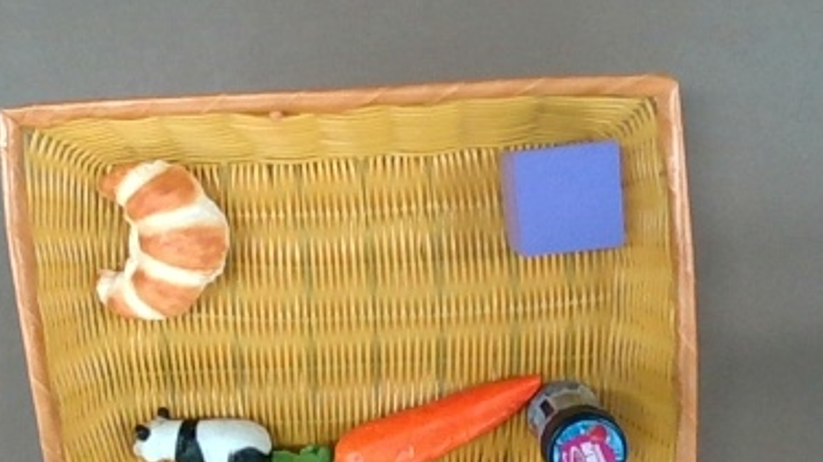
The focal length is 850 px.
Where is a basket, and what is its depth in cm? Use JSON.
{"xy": [375, 294], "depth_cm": 55.9}
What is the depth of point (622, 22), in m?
0.537
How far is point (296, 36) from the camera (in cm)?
54.0
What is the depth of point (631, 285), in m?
0.535
